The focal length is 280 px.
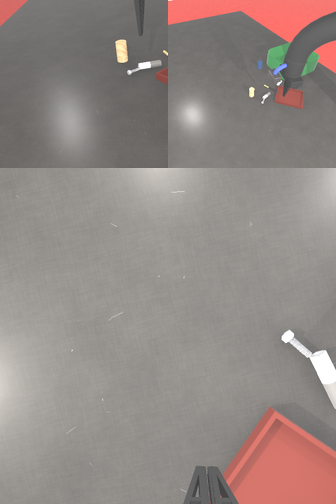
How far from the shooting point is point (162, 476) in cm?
25.3

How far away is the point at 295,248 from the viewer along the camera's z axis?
0.238m

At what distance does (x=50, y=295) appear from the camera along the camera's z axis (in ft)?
0.838

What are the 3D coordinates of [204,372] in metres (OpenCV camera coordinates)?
(0.032, 0.032, 0.248)

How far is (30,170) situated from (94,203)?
2.42 inches

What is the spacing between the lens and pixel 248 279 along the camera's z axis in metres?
0.242

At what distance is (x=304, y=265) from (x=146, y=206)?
0.146 metres

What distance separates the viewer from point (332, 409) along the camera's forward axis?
9.45 inches

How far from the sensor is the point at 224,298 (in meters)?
0.244

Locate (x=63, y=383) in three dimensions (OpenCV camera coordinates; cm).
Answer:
(-9.2, 4.1, 25.7)

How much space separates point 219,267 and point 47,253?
149 mm

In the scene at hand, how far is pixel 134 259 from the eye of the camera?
24.9 centimetres

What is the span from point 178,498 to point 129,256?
0.717 ft

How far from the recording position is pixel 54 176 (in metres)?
0.252

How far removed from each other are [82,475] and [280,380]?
19.5 cm

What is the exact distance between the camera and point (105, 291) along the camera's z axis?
0.826ft

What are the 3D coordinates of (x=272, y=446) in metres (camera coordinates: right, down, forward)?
(0.092, 0.097, 0.242)
